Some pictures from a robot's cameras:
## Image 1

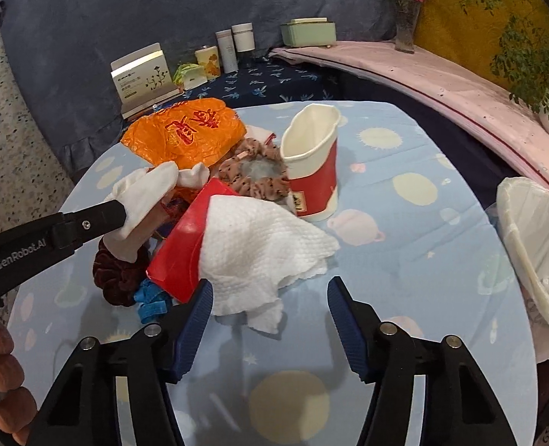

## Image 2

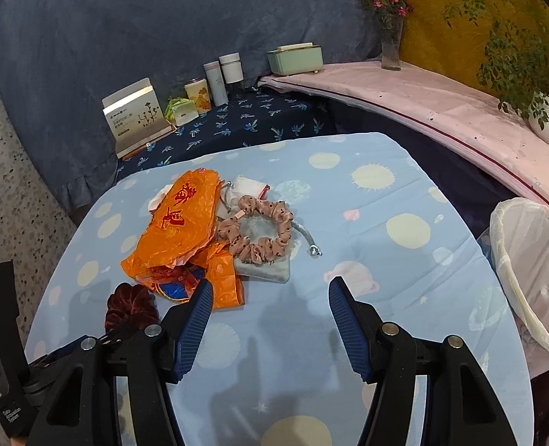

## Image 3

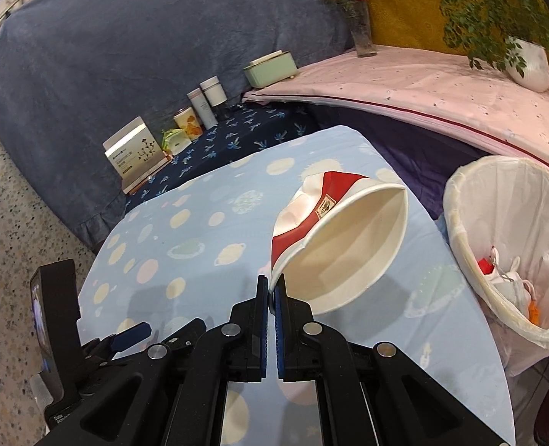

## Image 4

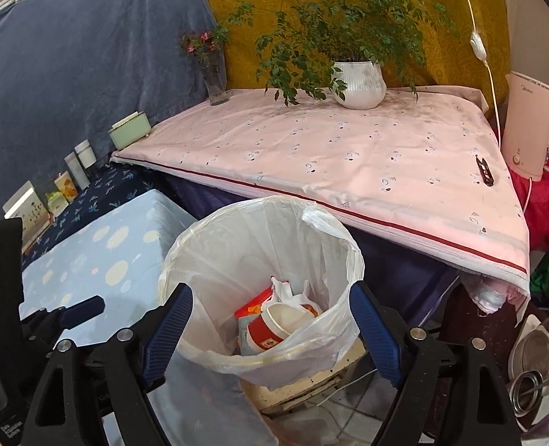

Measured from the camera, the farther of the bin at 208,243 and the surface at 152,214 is the surface at 152,214.
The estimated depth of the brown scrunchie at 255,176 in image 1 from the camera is 23.1 centimetres.
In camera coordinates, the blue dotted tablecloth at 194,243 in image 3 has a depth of 34.0 centimetres.
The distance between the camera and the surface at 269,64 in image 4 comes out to 49.6 centimetres.
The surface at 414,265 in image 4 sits 45.4 centimetres from the camera.
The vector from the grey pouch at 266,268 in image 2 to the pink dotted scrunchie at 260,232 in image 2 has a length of 4.4 centimetres.
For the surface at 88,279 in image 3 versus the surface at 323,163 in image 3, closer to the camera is the surface at 323,163 in image 3.
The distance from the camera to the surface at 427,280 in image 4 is 45.1 centimetres.
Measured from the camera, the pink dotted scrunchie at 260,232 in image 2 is 25.2 centimetres away.
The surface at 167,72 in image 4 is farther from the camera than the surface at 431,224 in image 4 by 72.6 centimetres.
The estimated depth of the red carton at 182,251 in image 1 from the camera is 15.5 centimetres.
